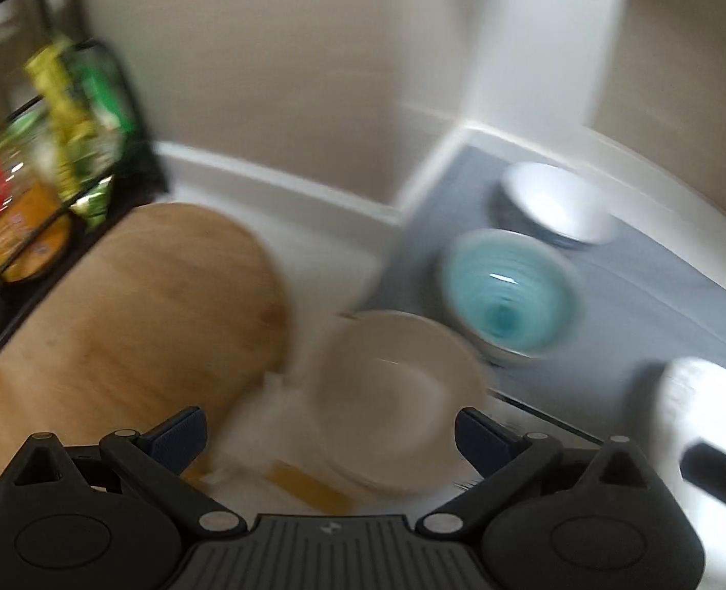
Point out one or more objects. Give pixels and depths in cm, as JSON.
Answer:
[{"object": "white bowl", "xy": [557, 207], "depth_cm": 36.9}, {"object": "grey mat", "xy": [652, 283], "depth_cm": 35.8}, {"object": "wooden board", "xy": [139, 325], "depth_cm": 28.5}, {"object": "table", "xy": [326, 269], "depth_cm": 34.1}, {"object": "cream bowl", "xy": [396, 396], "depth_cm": 27.5}, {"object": "teal bowl", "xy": [509, 294], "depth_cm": 33.0}]

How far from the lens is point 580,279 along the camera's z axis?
1.163 ft

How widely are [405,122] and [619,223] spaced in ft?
1.14

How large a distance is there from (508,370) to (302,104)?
0.27 m

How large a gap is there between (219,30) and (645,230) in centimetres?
56.4

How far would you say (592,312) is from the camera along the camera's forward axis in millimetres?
331

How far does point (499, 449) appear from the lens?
0.10 metres

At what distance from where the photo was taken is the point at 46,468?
0.210 feet

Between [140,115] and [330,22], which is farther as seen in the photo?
[140,115]

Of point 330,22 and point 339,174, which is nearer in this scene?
point 330,22

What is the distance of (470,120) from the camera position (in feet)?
1.36

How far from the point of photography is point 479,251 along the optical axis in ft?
1.09

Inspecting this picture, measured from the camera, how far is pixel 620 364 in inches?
11.79

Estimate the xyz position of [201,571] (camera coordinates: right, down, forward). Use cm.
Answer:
(-2.3, 4.1, 4.2)

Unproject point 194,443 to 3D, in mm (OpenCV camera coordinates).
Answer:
(-55, 49, 111)

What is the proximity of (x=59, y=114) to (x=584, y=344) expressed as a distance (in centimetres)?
54.1

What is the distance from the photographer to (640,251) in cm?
38.8
